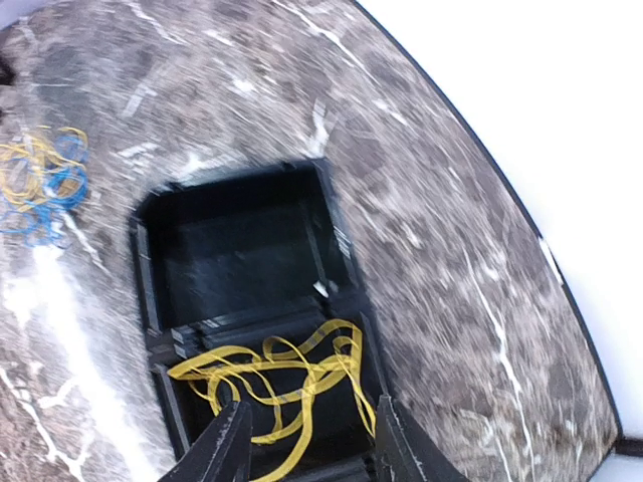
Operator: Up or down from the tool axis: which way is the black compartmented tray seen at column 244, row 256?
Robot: Shift down.
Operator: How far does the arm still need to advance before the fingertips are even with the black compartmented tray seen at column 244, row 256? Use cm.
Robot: That'd be 21.7 centimetres.
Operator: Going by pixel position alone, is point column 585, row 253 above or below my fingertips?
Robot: In the image, point column 585, row 253 is above the fingertips.
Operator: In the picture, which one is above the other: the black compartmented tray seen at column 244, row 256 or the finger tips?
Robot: In the picture, the black compartmented tray seen at column 244, row 256 is above the finger tips.
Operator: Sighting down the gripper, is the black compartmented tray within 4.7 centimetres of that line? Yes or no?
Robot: no
